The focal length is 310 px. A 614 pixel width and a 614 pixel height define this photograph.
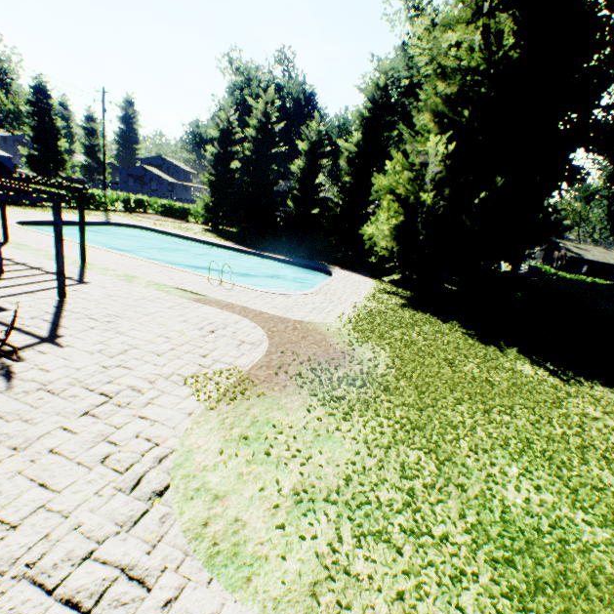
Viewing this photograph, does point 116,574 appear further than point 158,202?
No

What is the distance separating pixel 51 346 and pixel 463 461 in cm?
916

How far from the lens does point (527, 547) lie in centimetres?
440

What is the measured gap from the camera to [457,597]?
3.66 metres

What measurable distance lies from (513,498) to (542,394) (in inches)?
210

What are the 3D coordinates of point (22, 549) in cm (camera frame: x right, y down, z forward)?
(-308, 262, 340)

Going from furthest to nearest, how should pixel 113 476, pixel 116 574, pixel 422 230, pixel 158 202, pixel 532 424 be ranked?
1. pixel 158 202
2. pixel 422 230
3. pixel 532 424
4. pixel 113 476
5. pixel 116 574

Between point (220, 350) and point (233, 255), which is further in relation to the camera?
point (233, 255)

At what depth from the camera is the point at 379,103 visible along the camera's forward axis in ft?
85.5

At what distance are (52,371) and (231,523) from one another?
5.01m

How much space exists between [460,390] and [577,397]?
4277 mm

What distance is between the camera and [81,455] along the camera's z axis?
15.2 feet

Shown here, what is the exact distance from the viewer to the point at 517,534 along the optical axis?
456 cm

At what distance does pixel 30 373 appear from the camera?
20.3ft

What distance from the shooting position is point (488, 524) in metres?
4.71

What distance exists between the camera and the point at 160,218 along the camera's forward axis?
1427 inches

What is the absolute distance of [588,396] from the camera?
9.86 metres

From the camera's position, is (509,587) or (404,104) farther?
(404,104)

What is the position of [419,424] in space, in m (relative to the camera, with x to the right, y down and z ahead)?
(2.43, 2.54, 6.75)

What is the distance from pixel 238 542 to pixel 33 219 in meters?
26.8

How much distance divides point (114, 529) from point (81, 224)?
13.5 meters

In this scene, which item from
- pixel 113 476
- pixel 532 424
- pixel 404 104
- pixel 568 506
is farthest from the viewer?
pixel 404 104

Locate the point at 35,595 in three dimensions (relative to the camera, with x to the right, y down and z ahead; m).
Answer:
(-2.64, 2.81, 3.05)
